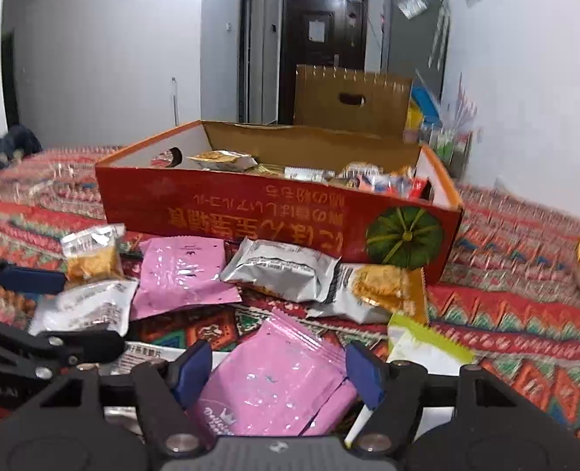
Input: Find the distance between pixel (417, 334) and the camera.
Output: About 16.6 cm
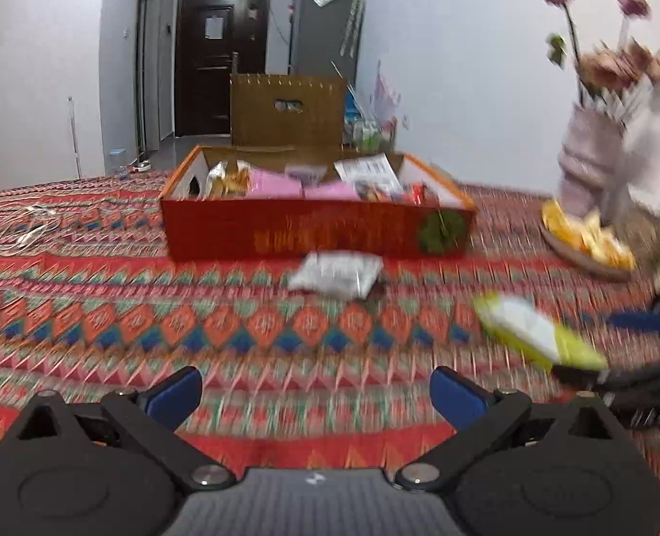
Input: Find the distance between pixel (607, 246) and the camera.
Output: About 41.8 cm
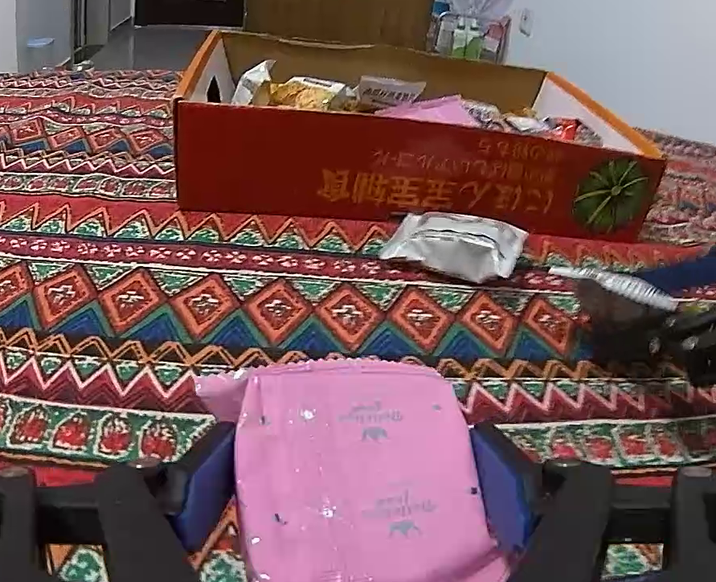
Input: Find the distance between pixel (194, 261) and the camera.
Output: About 31.0 cm
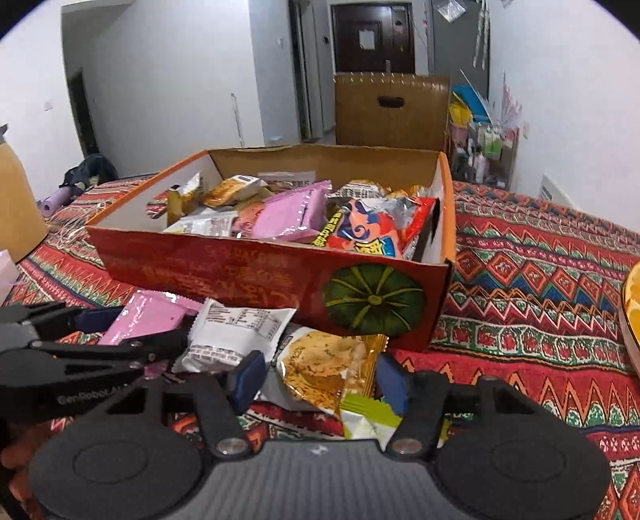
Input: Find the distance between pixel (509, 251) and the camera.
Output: About 25.3 cm
